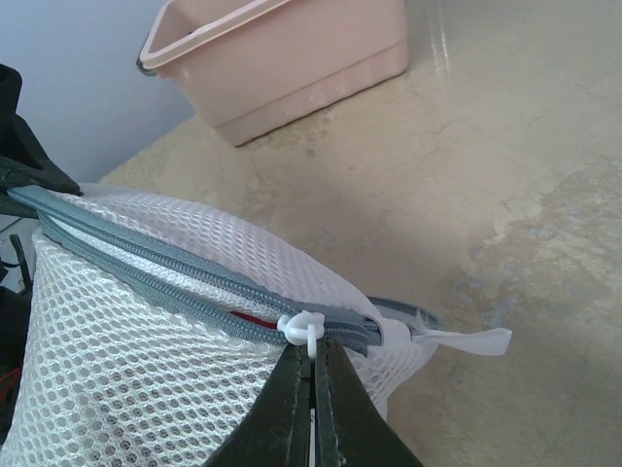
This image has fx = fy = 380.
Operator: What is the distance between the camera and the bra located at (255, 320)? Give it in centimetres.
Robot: Close to 11.2 cm.
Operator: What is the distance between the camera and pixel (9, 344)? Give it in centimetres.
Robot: Close to 36.0 cm.
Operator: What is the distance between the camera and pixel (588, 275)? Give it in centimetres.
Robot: Close to 23.5 cm.
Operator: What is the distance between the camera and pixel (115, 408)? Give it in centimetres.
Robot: Close to 12.2 cm.
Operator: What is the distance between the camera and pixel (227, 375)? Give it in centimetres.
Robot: Close to 11.5 cm.
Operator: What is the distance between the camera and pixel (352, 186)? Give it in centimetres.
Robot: Close to 36.7 cm.
